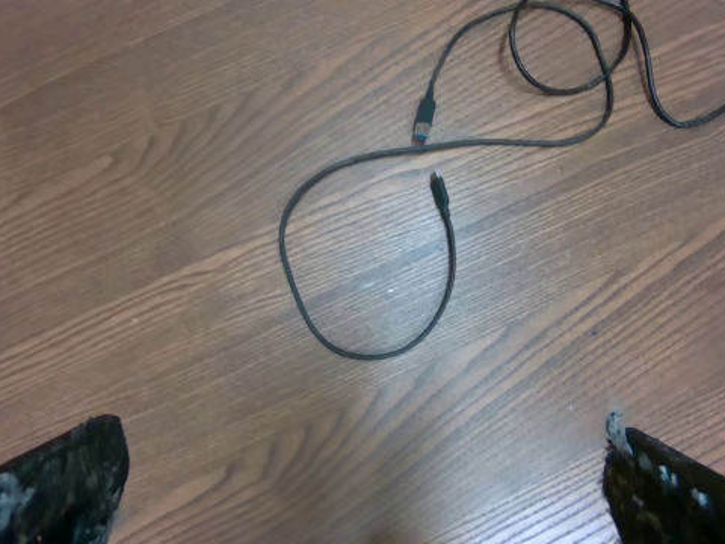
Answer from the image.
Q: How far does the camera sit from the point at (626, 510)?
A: The point at (626, 510) sits about 8.7 centimetres away.
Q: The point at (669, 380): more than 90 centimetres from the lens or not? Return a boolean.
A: False
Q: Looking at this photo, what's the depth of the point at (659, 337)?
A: The camera is 40.3 centimetres from the point at (659, 337).
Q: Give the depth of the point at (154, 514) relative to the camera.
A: Around 39.1 centimetres.
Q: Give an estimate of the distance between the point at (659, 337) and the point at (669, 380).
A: 3.5 centimetres
